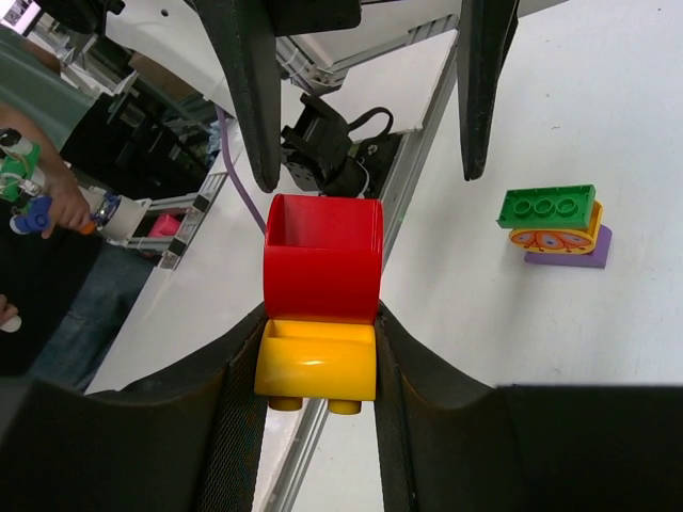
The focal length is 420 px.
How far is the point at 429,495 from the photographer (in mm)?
64

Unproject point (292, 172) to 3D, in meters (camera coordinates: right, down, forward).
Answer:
(-0.057, -0.106, 0.491)

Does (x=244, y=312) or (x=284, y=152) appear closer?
(x=284, y=152)

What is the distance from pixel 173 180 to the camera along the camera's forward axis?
2397 millimetres

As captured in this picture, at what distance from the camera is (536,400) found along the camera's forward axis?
3.4 centimetres

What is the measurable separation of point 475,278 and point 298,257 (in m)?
0.323

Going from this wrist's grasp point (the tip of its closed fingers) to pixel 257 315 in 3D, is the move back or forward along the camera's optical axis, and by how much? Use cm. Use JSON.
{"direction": "back", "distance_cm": 2.2}

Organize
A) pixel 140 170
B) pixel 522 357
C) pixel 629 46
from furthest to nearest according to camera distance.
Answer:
1. pixel 140 170
2. pixel 629 46
3. pixel 522 357

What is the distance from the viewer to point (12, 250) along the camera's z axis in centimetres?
83.2

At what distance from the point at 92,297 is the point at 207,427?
104.2 centimetres

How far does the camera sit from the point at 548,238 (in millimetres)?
323

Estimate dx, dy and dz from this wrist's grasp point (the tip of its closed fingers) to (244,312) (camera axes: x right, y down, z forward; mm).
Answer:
(-137, 57, 470)

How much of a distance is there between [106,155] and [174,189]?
0.421 m

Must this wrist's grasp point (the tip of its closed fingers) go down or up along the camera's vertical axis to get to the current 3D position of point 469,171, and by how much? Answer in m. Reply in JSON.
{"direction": "up", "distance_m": 0.048}

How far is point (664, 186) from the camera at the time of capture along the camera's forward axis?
33.2 centimetres

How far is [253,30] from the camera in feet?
0.466

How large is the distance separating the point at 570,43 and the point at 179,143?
224.4 centimetres

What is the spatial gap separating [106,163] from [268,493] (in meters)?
2.113

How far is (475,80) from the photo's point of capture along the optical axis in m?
0.130

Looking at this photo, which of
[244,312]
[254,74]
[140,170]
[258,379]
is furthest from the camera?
[140,170]

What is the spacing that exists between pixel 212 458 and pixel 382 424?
4.4cm

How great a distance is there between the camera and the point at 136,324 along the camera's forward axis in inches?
33.47

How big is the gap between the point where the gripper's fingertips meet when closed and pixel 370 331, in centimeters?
3.4

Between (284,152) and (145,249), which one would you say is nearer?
(284,152)

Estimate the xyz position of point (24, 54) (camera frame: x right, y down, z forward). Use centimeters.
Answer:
(-144.6, -94.3, 188.3)

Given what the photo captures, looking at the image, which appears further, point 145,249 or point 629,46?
point 145,249

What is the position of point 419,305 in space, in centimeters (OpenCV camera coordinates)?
(8.0, 4.4, 42.8)
